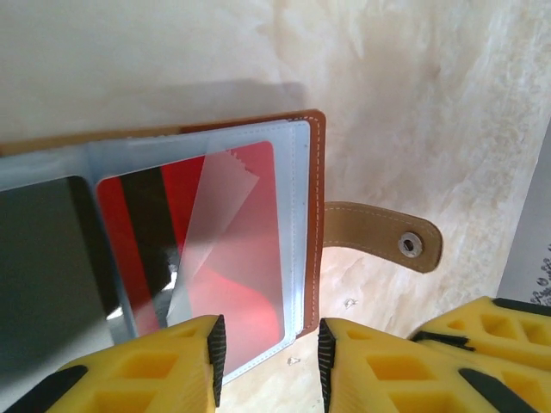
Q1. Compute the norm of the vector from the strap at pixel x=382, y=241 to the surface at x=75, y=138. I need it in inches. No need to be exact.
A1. 4

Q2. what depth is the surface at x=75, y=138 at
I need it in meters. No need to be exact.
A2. 0.09

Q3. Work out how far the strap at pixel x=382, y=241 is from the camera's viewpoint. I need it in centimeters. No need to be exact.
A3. 13

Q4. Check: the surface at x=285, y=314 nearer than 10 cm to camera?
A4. no

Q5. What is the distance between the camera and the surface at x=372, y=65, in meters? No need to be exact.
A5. 0.16

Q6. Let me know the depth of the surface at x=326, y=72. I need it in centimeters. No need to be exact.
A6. 14

